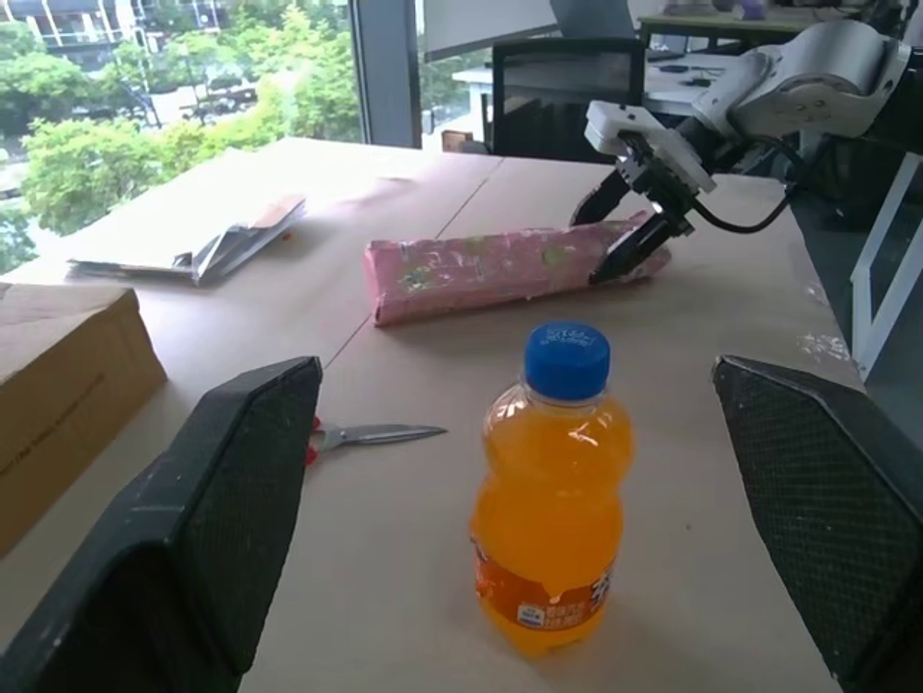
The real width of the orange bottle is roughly 0.050 meters.
